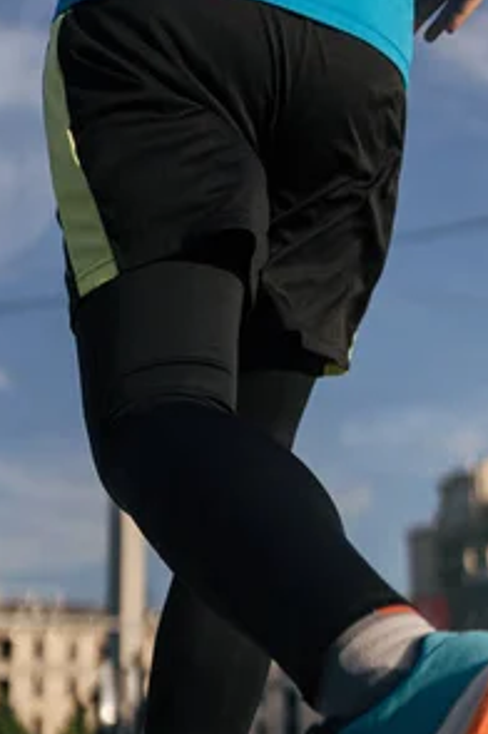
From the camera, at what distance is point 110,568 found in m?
62.6

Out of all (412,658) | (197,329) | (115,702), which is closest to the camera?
(412,658)

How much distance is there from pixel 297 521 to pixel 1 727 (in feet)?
266

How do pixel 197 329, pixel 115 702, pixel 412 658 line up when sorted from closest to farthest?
pixel 412 658, pixel 197 329, pixel 115 702

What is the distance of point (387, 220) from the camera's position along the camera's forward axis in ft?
6.82

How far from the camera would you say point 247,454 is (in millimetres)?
1587

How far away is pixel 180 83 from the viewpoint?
1800mm

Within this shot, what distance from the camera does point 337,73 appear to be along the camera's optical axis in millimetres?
1905

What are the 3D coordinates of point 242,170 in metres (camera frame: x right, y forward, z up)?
(0.00, 1.79, 0.23)

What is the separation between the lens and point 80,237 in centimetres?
179

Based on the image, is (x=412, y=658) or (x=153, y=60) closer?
(x=412, y=658)

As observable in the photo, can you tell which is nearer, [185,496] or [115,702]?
[185,496]

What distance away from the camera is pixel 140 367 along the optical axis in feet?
5.55

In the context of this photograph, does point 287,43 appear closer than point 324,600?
No

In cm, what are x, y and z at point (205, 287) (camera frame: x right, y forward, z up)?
(-4, 174, 9)

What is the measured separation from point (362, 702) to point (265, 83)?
0.78 metres

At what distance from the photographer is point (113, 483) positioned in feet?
5.59

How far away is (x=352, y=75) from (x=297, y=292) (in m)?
0.28

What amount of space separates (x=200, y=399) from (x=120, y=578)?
198 ft

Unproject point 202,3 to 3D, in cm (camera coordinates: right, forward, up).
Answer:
(-5, 182, 42)

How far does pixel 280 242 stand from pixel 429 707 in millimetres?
755

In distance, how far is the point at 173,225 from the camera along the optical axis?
1.73 meters

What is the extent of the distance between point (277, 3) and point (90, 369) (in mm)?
493
